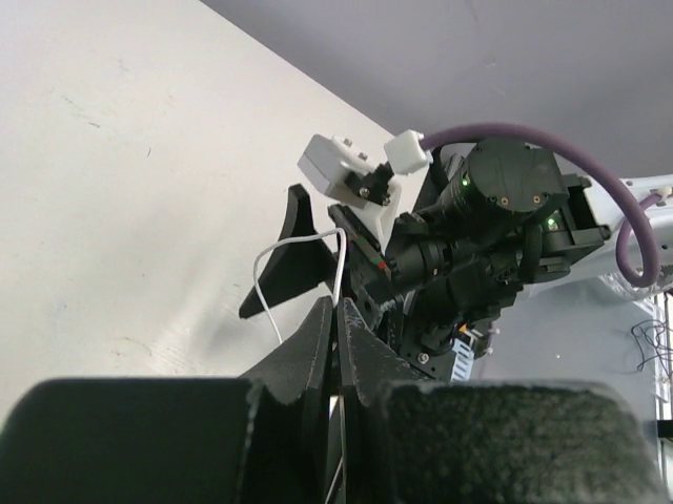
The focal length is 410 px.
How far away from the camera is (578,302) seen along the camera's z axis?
28.63 inches

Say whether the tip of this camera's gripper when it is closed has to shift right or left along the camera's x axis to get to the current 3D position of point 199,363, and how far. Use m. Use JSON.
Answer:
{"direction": "left", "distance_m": 0.146}

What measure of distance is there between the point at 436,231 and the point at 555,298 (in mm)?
511

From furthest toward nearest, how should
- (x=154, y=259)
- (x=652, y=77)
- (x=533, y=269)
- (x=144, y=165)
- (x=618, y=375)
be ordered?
(x=618, y=375), (x=652, y=77), (x=144, y=165), (x=154, y=259), (x=533, y=269)

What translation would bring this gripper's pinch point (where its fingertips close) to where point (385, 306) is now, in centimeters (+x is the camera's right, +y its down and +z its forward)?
(2.8, 1.0, 8.6)

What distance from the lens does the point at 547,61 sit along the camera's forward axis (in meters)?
0.57

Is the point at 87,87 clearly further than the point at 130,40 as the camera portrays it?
No

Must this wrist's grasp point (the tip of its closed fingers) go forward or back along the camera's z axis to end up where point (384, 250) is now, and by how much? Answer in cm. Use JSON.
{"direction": "forward", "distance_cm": 11.0}

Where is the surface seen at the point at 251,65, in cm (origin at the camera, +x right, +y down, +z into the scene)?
(-13.4, -29.6, 62.9)

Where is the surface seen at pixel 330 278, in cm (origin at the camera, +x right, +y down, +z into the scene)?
(-0.7, 1.8, 36.6)

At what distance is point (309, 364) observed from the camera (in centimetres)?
8.6

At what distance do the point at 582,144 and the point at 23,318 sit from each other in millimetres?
771

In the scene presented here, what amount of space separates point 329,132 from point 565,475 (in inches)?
25.53

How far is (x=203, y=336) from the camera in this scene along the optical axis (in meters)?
0.45

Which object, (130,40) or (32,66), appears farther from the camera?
(130,40)

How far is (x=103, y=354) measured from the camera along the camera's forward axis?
15.80 inches

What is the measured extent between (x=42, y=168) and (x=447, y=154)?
0.61 m

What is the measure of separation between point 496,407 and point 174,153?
1.810 ft

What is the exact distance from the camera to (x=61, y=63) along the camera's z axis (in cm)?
50.1

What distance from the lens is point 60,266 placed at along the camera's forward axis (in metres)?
0.41

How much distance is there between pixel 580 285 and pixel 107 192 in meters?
0.77

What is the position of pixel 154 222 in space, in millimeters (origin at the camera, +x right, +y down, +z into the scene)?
(-213, -42, 473)

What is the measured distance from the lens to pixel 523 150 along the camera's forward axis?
26.3 cm

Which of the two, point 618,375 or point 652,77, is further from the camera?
point 618,375

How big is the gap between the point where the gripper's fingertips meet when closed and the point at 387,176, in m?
0.11

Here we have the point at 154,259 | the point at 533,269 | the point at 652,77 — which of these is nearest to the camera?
the point at 533,269

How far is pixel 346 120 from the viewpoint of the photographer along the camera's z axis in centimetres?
66.8
